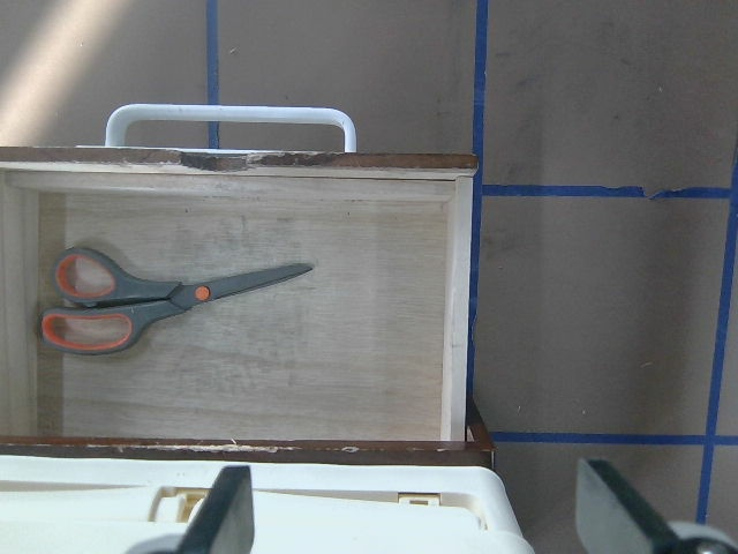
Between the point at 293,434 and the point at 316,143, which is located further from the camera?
the point at 316,143

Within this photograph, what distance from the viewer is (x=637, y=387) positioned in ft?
1.662

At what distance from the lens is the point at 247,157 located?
316 millimetres

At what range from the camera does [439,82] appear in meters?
0.475

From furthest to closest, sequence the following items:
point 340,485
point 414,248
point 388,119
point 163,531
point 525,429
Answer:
point 525,429, point 388,119, point 414,248, point 340,485, point 163,531

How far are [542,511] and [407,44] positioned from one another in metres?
0.460

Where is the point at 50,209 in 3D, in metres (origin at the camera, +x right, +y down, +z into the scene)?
(-0.231, -0.050, 0.385)

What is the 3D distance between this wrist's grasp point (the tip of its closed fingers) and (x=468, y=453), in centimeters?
15.5

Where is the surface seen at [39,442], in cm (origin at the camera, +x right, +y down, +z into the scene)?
(-19.4, 9.6, 31.3)

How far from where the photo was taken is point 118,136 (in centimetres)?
35.0

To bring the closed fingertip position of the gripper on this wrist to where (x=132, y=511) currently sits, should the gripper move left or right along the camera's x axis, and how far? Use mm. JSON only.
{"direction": "left", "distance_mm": 130}

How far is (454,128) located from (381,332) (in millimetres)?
210

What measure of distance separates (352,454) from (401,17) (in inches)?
14.53

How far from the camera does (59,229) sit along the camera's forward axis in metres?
0.386

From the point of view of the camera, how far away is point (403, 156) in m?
0.317

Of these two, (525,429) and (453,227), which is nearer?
(453,227)

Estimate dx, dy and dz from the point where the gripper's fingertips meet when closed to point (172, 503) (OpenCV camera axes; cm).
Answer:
(-11.3, 5.6, 11.1)

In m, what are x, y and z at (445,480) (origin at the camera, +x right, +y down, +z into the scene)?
(0.041, 0.109, 0.290)

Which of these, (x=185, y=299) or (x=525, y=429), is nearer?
(x=185, y=299)

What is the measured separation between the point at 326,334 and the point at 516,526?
0.594 ft

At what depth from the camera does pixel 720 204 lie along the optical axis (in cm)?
48.2

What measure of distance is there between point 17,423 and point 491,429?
0.393 meters

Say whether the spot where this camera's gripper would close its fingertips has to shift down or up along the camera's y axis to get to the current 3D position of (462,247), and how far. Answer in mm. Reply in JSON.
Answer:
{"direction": "up", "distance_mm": 78}

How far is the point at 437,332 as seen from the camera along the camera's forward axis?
38.2 centimetres

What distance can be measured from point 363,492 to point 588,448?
0.324 meters

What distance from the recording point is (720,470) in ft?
1.691

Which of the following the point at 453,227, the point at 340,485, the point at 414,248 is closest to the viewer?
the point at 340,485
